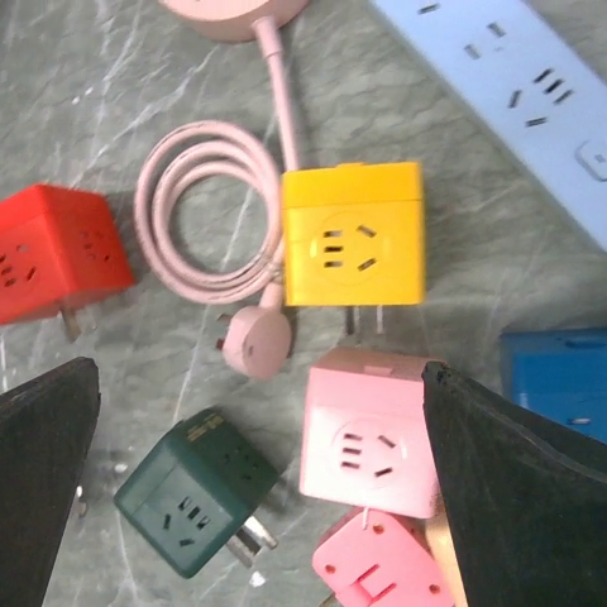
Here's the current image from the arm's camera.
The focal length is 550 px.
Estimate how much forward motion is left before the fingertips draw level with the red cube adapter at (47, 258). Answer in centimetres. Round it.
=> 11
How far are the gripper fingertips from the green adapter at (192, 492)? Answer in centimetres. Round it.
=> 14
gripper to the red cube adapter at (47, 258): go left or go right?
=> left
